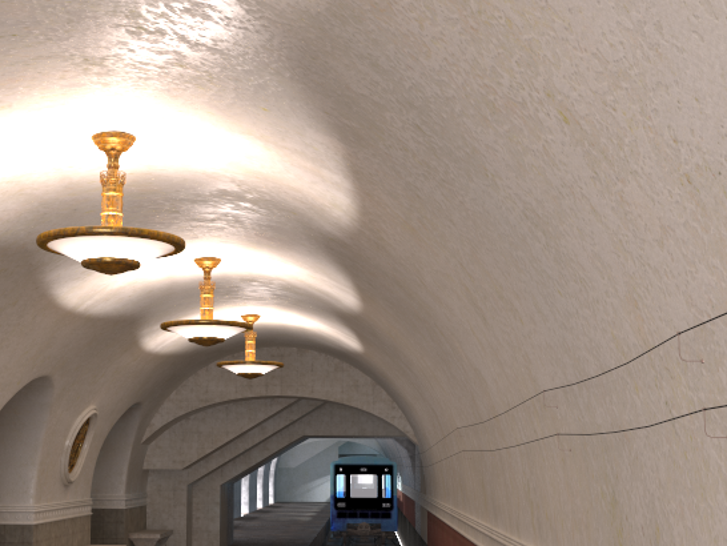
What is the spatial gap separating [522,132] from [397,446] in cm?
3075

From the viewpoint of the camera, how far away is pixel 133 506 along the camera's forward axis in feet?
72.0

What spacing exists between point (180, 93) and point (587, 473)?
319 centimetres

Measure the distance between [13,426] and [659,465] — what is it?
12.3m

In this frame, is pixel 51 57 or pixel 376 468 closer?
pixel 51 57

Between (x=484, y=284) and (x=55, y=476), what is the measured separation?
11.2 metres

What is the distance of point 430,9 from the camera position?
13.2 feet

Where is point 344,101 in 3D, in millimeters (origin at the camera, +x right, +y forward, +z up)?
(-98, 5835, 835)

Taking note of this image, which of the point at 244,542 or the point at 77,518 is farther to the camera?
the point at 244,542

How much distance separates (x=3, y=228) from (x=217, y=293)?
19.5 feet

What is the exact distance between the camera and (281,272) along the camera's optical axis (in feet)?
43.2

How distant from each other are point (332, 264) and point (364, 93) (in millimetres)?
5772

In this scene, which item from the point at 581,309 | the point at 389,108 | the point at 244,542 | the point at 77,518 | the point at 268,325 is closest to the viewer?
the point at 581,309

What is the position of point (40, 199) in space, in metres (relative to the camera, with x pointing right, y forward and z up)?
(-2.55, 9.20, 0.59)

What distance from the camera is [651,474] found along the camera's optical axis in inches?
179

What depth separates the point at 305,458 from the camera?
5867cm

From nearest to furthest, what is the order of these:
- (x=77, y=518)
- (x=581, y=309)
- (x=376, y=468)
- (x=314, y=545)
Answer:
1. (x=581, y=309)
2. (x=77, y=518)
3. (x=314, y=545)
4. (x=376, y=468)

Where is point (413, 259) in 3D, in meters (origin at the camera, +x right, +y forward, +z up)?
(0.34, 8.19, 0.09)

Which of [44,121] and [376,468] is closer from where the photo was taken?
[44,121]

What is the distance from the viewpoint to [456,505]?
15.1 meters

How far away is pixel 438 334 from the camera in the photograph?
988cm

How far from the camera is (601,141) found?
3.59 meters

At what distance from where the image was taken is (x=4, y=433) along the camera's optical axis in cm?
1532
